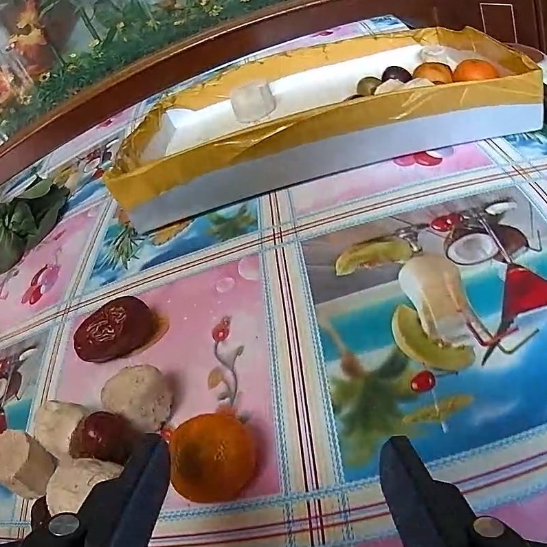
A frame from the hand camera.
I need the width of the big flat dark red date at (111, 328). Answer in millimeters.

about 28 mm

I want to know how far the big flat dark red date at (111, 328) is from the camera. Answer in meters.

about 0.196 m

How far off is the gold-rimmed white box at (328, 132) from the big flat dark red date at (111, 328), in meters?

about 0.158 m

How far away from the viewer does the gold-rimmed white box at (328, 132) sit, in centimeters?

about 22.0 cm

